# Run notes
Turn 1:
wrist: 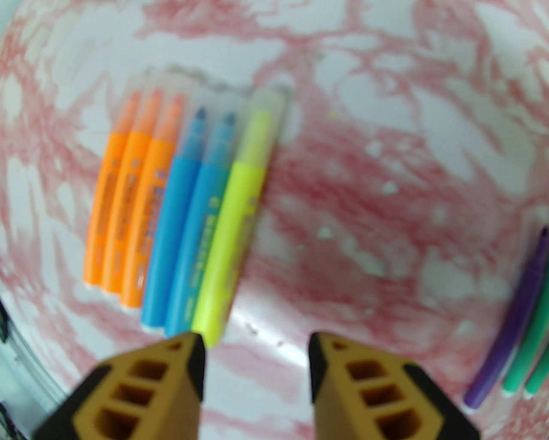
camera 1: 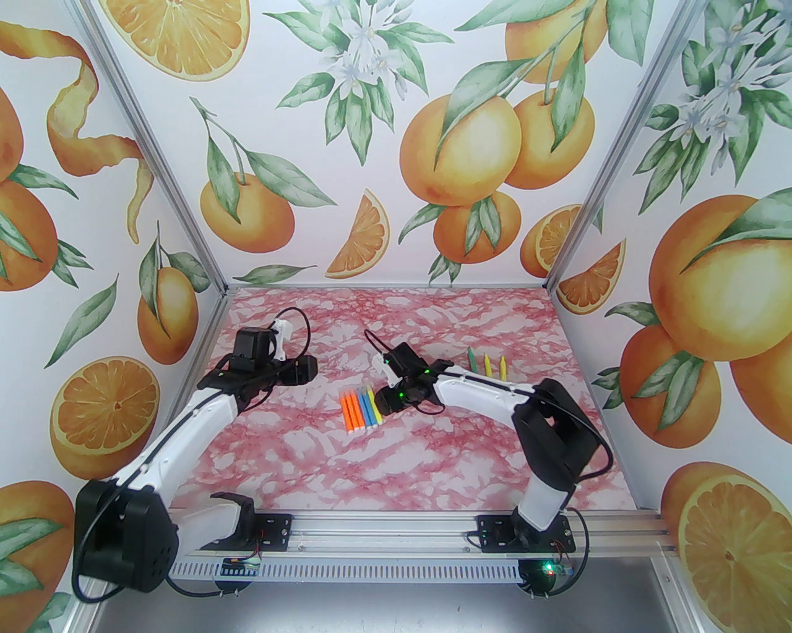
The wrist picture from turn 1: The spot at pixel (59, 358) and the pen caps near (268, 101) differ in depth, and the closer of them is the pen caps near (268, 101).
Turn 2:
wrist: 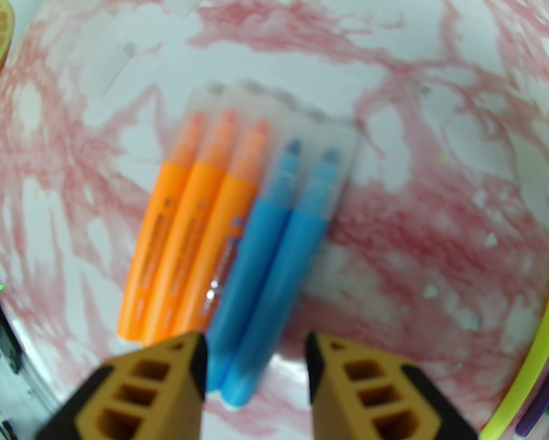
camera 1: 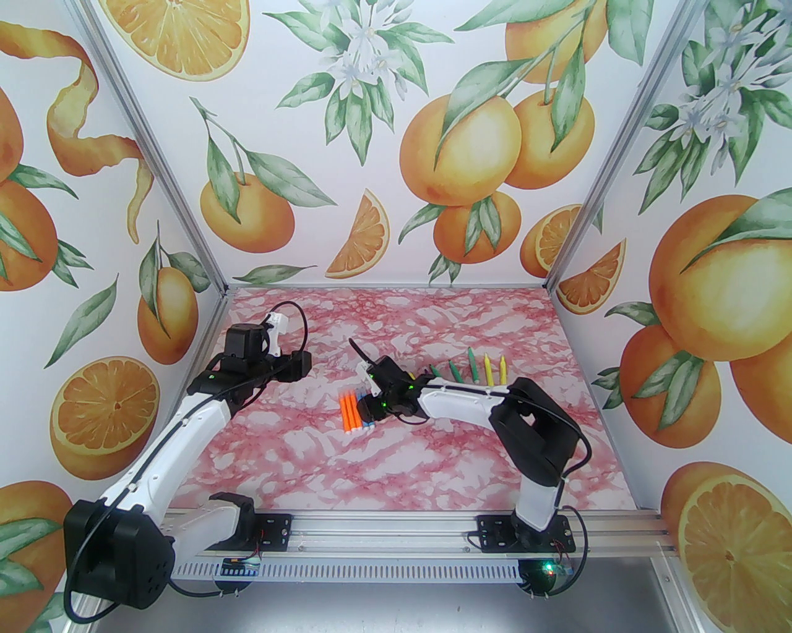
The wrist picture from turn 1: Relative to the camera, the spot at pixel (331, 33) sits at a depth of 12.4 cm.
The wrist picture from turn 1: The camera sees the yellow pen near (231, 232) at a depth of 12.6 cm.
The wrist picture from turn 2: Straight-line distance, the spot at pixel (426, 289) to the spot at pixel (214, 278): 8.8 cm.
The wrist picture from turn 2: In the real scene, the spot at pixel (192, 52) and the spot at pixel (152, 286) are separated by 12.0 cm, point to point.
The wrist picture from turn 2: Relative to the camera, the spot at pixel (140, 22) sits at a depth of 14.9 cm.
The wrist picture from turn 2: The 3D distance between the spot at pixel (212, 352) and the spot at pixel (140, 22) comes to 20.0 cm.
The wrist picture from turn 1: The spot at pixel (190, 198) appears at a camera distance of 13.3 cm.
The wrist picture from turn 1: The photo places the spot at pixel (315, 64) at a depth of 12.7 cm.
